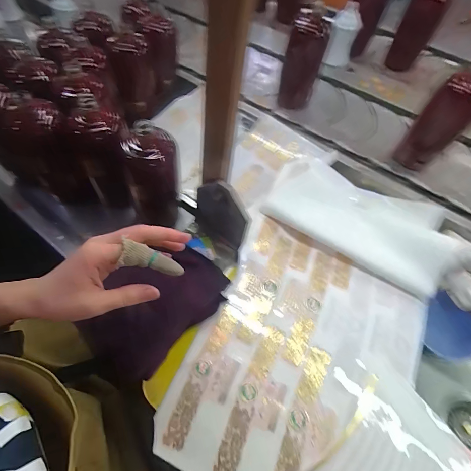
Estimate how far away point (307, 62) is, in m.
0.58
